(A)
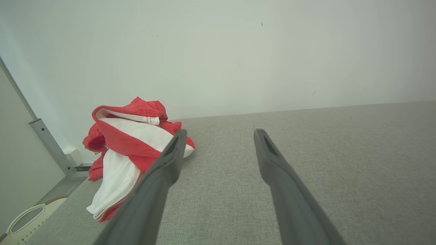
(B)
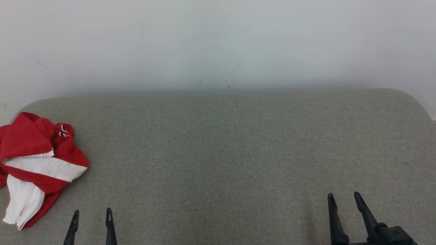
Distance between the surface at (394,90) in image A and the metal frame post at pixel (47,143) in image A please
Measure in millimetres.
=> about 1423 millimetres
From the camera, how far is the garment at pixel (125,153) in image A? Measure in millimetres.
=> about 262 millimetres
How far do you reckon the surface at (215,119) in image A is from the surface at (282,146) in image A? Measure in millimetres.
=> about 221 millimetres
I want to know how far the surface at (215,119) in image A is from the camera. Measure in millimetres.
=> about 484 millimetres
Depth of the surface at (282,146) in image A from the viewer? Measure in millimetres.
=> about 318 millimetres
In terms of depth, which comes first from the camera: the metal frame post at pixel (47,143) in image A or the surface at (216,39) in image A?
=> the surface at (216,39) in image A
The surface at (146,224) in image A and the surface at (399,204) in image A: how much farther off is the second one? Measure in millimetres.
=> about 134 millimetres
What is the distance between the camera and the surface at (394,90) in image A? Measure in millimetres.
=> about 572 millimetres
